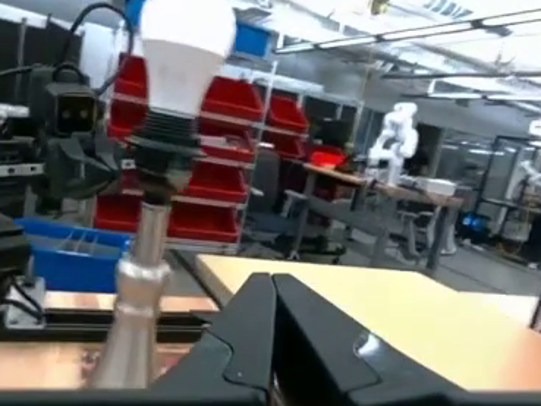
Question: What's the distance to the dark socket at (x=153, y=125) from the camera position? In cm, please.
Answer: About 29.3 centimeters

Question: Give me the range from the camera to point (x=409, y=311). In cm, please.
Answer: About 109.8 centimeters

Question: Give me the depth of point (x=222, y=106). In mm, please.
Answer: About 3511 millimeters

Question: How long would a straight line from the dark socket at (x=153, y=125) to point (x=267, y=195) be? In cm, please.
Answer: About 372.6 centimeters

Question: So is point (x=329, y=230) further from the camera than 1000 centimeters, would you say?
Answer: No

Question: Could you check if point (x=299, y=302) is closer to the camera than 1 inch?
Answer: No

